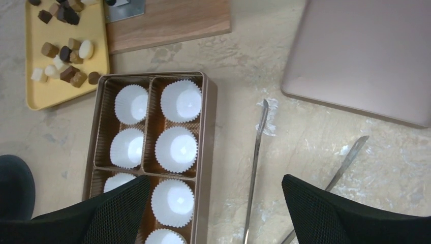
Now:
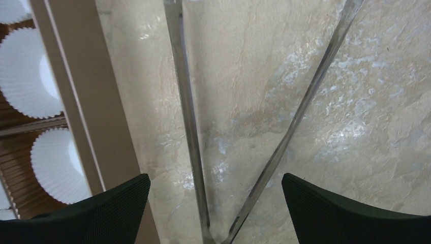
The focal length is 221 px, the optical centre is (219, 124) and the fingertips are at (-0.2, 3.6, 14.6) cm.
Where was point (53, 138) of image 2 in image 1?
[167, 183]
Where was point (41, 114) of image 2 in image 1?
[170, 169]
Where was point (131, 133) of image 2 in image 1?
[211, 193]
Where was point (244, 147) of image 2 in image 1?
[277, 220]
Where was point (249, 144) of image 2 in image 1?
[280, 219]
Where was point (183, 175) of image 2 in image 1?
[235, 227]
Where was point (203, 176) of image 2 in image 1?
[247, 231]
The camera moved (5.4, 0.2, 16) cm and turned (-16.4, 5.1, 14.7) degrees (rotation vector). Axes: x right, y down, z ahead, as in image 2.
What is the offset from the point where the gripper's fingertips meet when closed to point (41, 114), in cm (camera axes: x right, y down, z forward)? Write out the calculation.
In image 1: (170, 169)
Lens distortion: small
Corrected for the turn = (170, 169) rotated by (16.4, -5.1, -14.7) degrees = (156, 119)
Parallax in x = 156 - 41 = 115 px
Pixels from centre = 156 - 219 = -63 px
Depth = (focal length · move right - pixels from centre · move ahead) / parallax = (221 · 5.4 - (-63) · 16) / 115 = (1193.4 - (-1008)) / 115 = 2201.4 / 115 = 19.1 cm
Right of the camera ≈ -15.6 cm
Down from the camera ≈ -0.9 cm
From the fingertips = (right, down, depth) - fingertips = (-15.6, -0.9, 19.1) - (-0.2, 3.6, 14.6) = (-15.4, -4.5, 4.5) cm
Between the fingers? no
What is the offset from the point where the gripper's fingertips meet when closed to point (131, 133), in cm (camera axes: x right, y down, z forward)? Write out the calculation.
In image 1: (211, 193)
Lens distortion: small
Corrected for the turn = (211, 193) rotated by (16.4, -5.1, -14.7) degrees = (201, 131)
Parallax in x = 201 - 131 = 70 px
Pixels from centre = 201 - 219 = -18 px
Depth = (focal length · move right - pixels from centre · move ahead) / parallax = (221 · 5.4 - (-18) · 16) / 70 = (1193.4 - (-288)) / 70 = 1481.4 / 70 = 21.2 cm
Right of the camera = (x - centre x) · depth / focal length = (131 - 219) · 21.2 / 221 = -8.4 cm
Down from the camera = (y - centre y) · depth / focal length = (133 - 124) · 21.2 / 221 = 0.9 cm
From the fingertips = (right, down, depth) - fingertips = (-8.4, 0.9, 21.2) - (-0.2, 3.6, 14.6) = (-8.2, -2.7, 6.6) cm
Between the fingers? no
